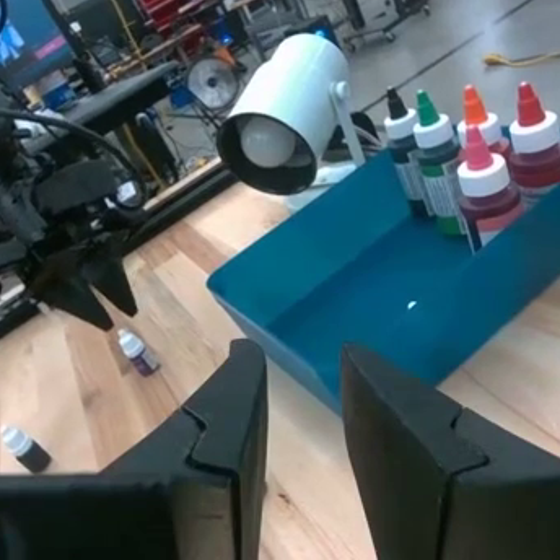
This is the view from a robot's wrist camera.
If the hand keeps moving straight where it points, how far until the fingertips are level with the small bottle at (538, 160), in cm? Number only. 23.7
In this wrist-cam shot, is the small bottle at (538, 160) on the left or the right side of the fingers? right
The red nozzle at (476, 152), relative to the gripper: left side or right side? right
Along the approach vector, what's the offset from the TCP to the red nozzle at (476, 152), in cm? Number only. 21.9
